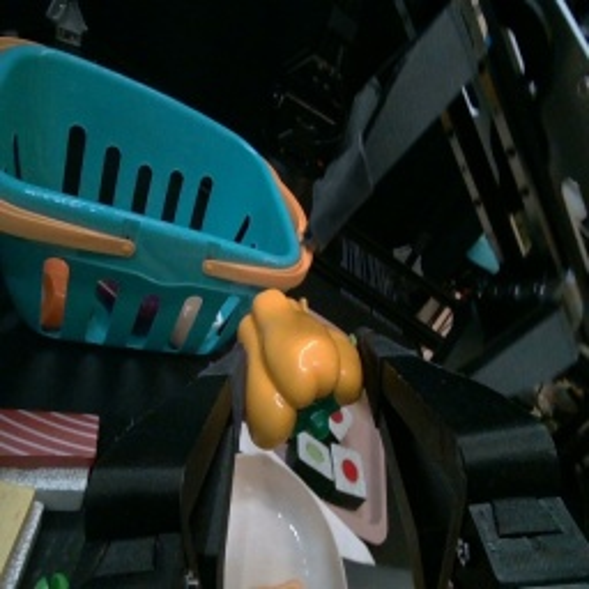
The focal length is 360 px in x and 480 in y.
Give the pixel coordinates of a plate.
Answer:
(288, 541)

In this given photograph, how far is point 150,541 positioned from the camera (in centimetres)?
6.9
